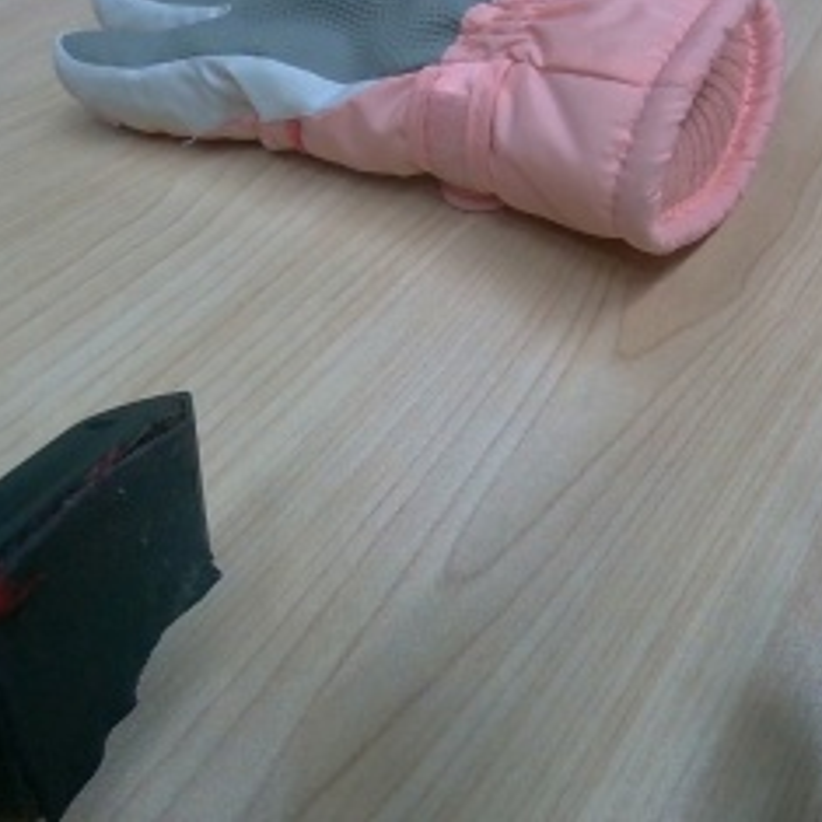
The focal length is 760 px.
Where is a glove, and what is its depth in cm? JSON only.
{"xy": [575, 96], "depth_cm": 15.5}
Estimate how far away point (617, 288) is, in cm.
17.0
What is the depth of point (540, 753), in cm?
10.9
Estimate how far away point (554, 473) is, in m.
0.139
